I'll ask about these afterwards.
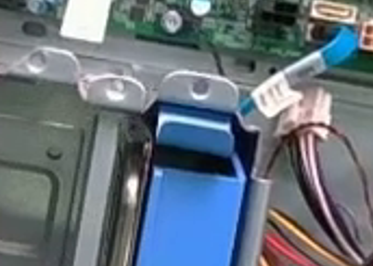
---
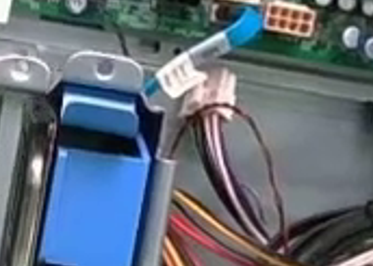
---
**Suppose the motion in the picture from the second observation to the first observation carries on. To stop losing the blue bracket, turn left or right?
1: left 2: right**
2

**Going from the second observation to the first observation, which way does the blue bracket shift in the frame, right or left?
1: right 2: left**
1

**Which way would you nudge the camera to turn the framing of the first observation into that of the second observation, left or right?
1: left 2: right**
2

